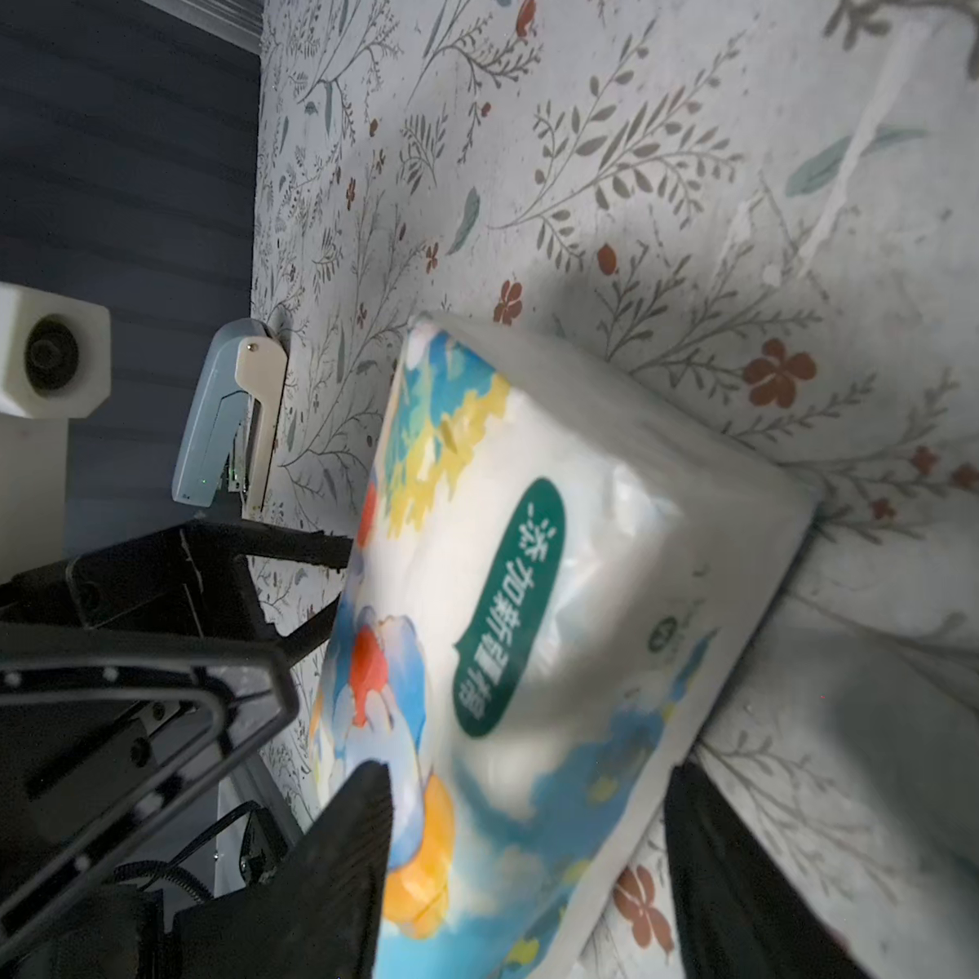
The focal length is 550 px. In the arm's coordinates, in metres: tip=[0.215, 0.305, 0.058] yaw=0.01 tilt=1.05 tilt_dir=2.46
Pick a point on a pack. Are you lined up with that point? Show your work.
Pack: pixel (537, 594)
Spot straight below the gripper: (537, 793)
Gap right in the image ≈ 0.014 m
Gap up in the image ≈ 0.033 m
Image right, in the arm's axes = (cos(yaw), sin(yaw)) = (cos(0.01), sin(0.01)) = (1.000, 0.010)
Image up, in the arm's axes = (-sin(yaw), cos(yaw)) = (-0.010, 1.000)
Move = gap right × image right + gap up × image up = 0.014 × (1.000, 0.010) + 0.033 × (-0.010, 1.000) = (0.014, 0.033) m
Goal = tip + move = (0.215, 0.305) + (0.014, 0.033) = (0.229, 0.338) m
Distance to move = √(0.014² + 0.033²) = 0.036 m
Lined up (within 0.02 m)? 0.036 ≥ 0.02, so no
